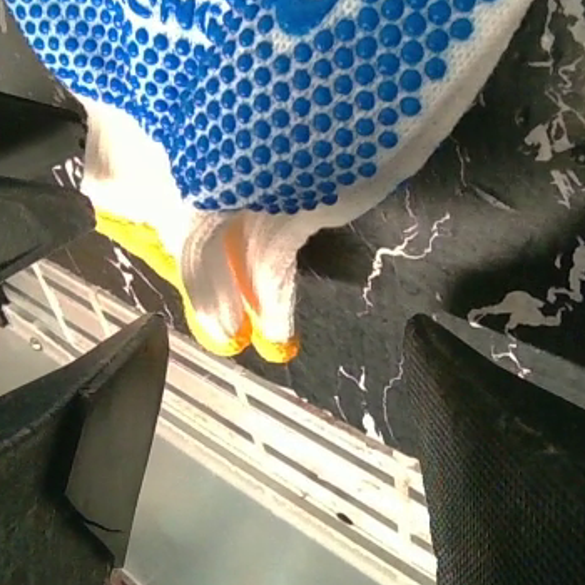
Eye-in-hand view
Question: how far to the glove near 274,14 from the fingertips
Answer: Roughly 7.0 cm.

